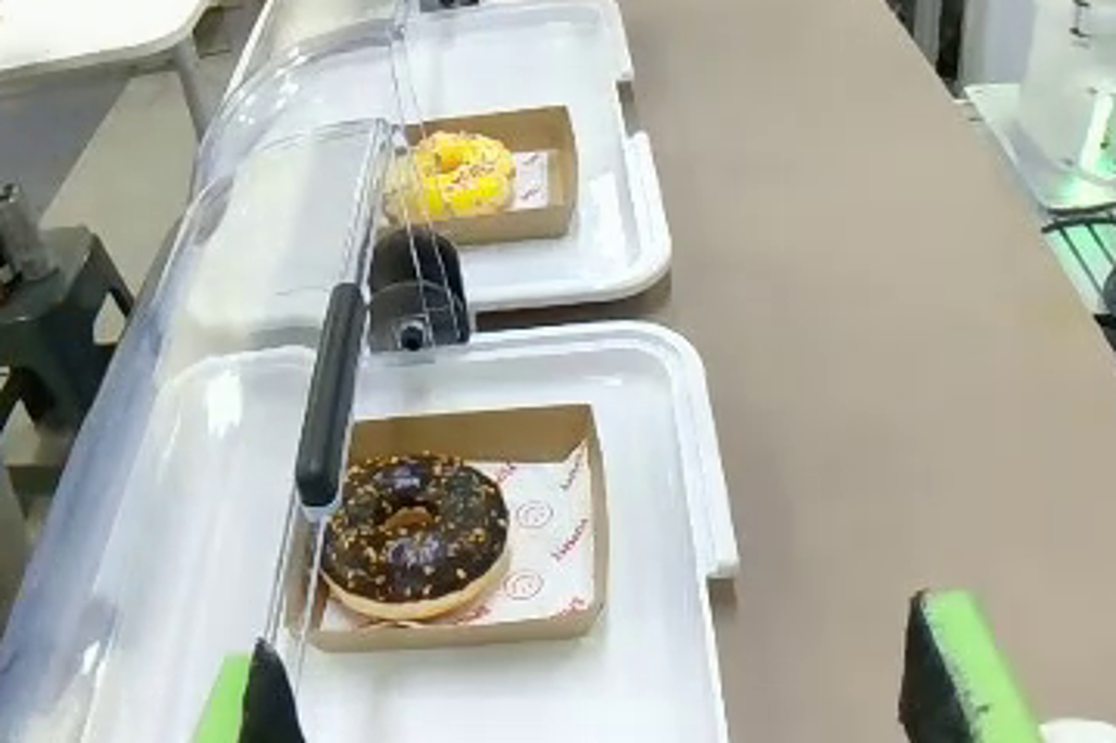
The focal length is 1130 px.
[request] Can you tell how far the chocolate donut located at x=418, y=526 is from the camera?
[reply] I'd estimate 20.4 inches.
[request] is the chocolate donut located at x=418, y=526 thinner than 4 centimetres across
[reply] No
